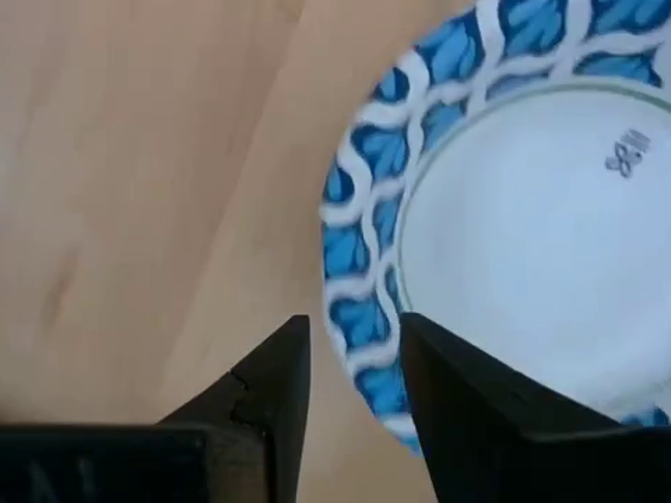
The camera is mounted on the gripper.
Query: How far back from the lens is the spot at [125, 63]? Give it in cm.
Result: 18.8
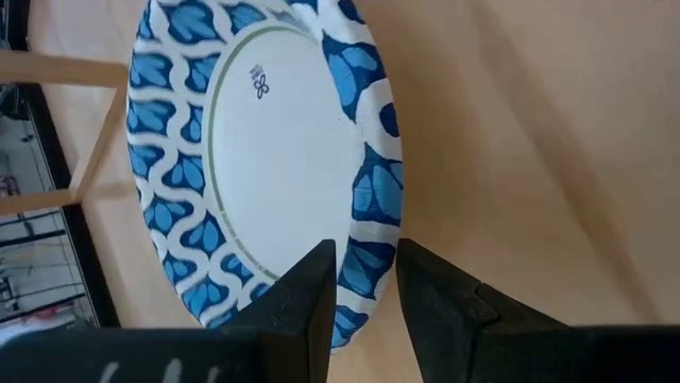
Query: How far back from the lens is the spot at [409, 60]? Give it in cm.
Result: 12.6
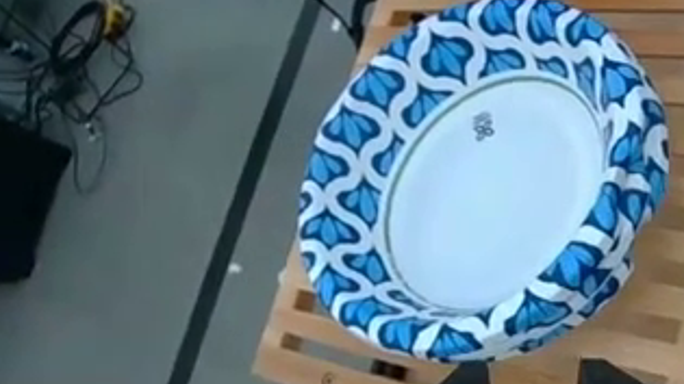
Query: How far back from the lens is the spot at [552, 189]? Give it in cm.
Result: 34.6
